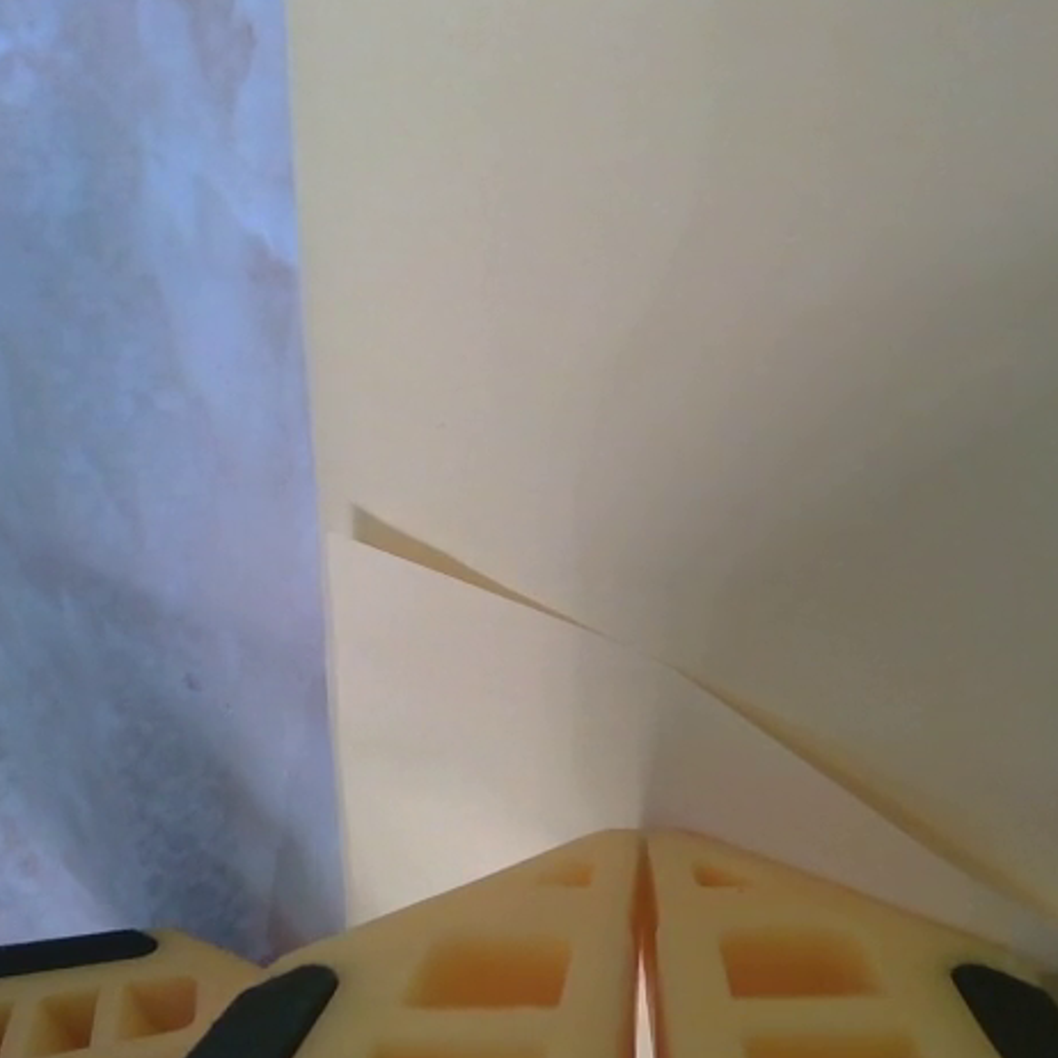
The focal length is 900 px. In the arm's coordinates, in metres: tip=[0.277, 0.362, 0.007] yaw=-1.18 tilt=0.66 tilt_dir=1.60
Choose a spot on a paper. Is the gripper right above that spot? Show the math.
Paper: at (830, 314)
Spot straight below the gripper: (652, 869)
Gap right in the picture ~ 0.019 m
Gap up in the picture ~ 0.056 m
Picture right, in the arm's axes = (cos(yaw), sin(yaw)) = (cos(-1.18), sin(-1.18)) = (0.381, -0.925)
Picture up, in the arm's axes = (-sin(yaw), cos(yaw)) = (0.925, 0.381)
Move = gap right * picture right + gap up * picture up = 0.019 * (0.381, -0.925) + 0.056 * (0.925, 0.381) = (0.059, 0.004) m
Target = tip + move = (0.277, 0.362) + (0.059, 0.004) = (0.336, 0.366) m
Distance to move = sqrt(0.059**2 + 0.004**2) = 0.059 m
Lined up (within 0.02 m)? 0.059 >= 0.02, so no
